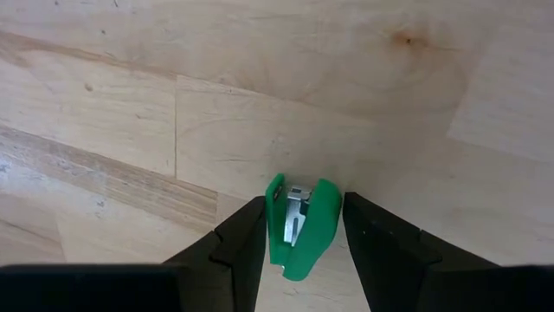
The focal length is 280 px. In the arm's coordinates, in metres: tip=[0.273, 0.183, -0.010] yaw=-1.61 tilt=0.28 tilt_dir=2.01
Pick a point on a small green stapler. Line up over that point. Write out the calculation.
Small green stapler: pixel (300, 227)
Spot straight below the gripper: (305, 205)
Gap right in the image ≈ 0.001 m
Gap up in the image ≈ 0.003 m
Image right, in the arm's axes = (cos(yaw), sin(yaw)) = (cos(-1.61), sin(-1.61)) = (-0.039, -0.999)
Image up, in the arm's axes = (-sin(yaw), cos(yaw)) = (0.999, -0.039)
Move = gap right * image right + gap up * image up = 0.001 * (-0.039, -0.999) + 0.003 * (0.999, -0.039) = (0.003, -0.001) m
Goal = tip + move = (0.273, 0.183) + (0.003, -0.001) = (0.276, 0.182) m
Length of the move = sqrt(0.003^2 + (-0.001)^2) = 0.003 m
Lined up before moving (within 0.02 m)? 0.003 < 0.02, so yes
